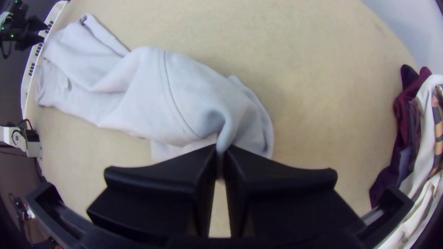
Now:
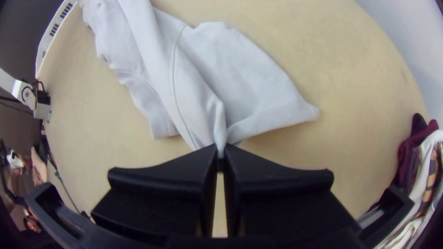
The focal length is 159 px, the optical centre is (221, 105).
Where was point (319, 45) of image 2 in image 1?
[272, 18]
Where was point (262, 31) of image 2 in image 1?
[207, 19]
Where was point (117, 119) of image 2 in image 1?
[93, 139]
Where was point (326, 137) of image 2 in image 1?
[301, 111]
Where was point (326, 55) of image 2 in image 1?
[281, 25]
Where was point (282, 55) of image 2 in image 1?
[231, 37]
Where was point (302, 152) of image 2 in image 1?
[276, 134]
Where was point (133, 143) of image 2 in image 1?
[110, 159]
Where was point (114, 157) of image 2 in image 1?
[98, 176]
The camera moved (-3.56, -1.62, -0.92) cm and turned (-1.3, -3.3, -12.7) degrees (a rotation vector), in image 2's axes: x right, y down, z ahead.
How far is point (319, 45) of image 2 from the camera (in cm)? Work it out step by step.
Same point in image 1: (272, 18)
Lens distortion: too large to triangulate
Estimated depth ≈ 17.5 cm
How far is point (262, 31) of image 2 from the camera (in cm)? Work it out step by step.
Same point in image 1: (207, 19)
Lens distortion: too large to triangulate
Estimated depth ≈ 18.7 cm
